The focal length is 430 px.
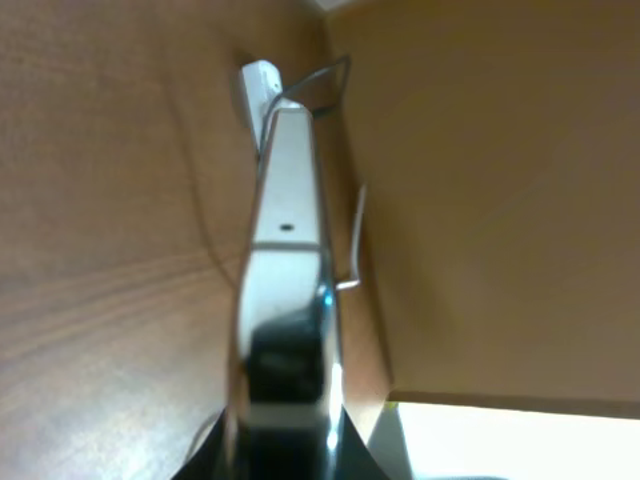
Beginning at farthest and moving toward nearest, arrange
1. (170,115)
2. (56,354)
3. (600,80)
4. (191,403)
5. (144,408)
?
(600,80)
(170,115)
(191,403)
(144,408)
(56,354)

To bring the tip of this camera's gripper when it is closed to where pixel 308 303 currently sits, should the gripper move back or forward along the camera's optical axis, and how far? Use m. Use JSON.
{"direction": "back", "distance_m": 0.029}

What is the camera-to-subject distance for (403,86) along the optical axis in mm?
843

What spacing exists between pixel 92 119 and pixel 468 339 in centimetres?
77.2

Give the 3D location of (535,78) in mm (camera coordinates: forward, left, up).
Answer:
(748, -362, 273)

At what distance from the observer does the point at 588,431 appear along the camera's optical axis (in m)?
0.924

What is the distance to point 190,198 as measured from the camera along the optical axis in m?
0.396

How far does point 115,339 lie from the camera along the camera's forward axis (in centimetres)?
29.5

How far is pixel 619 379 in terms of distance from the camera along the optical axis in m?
0.771

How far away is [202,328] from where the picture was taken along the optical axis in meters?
0.384

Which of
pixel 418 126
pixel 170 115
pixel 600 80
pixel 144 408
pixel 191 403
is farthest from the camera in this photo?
pixel 418 126

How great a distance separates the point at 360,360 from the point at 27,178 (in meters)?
0.621

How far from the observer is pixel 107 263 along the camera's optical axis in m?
0.299

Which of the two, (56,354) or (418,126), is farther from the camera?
(418,126)

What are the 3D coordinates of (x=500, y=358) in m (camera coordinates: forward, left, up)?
(0.844, -0.343, -0.226)

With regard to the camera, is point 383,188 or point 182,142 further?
point 383,188

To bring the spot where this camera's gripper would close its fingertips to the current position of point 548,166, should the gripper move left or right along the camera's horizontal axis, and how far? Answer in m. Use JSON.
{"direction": "right", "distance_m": 0.396}

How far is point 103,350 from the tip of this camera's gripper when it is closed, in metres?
0.240

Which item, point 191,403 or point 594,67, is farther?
point 594,67

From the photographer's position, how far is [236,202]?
468 millimetres

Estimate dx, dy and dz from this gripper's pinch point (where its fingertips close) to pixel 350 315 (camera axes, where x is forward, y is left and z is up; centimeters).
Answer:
(65.2, -5.7, -9.5)

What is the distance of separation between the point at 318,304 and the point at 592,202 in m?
0.816

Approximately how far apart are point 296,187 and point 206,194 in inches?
13.47

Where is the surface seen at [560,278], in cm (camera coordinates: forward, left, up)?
(78.0, -42.0, -6.7)

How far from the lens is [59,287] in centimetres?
26.3

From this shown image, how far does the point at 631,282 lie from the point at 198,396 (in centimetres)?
72.6

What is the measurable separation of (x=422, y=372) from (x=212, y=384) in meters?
0.626
